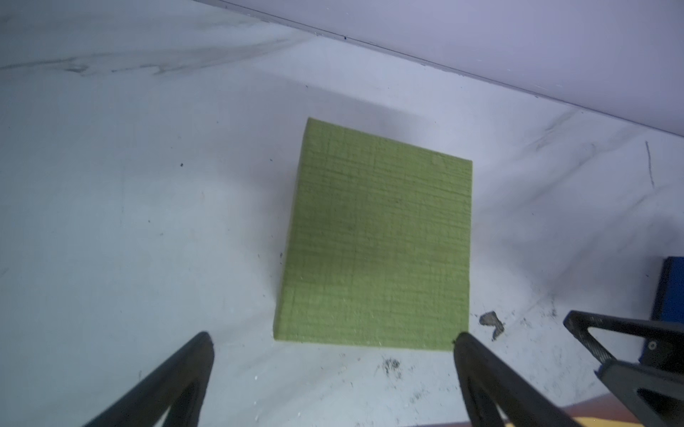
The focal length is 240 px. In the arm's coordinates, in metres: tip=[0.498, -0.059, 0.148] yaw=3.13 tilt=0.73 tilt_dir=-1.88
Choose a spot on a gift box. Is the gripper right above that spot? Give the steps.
Gift box: pixel (377, 237)
Where the gripper would land: (317, 322)
Error right in the picture ≈ 0.037 m
Error up in the picture ≈ 0.046 m
Picture right, in the arm's axes = (cos(yaw), sin(yaw)) = (cos(3.13), sin(3.13)) = (-1.000, 0.012)
Picture up, in the arm's axes = (-sin(yaw), cos(yaw)) = (-0.012, -1.000)
Move = error right × picture right + error up × picture up = 0.037 × (-1.000, 0.012) + 0.046 × (-0.012, -1.000) = (-0.038, -0.046) m
New position = tip + move = (0.498, -0.059) + (-0.038, -0.046) = (0.460, -0.105) m
Distance to move = √((-0.038)² + (-0.046)²) = 0.060 m
Lined up (within 0.02 m)? 0.060 ≥ 0.02, so no
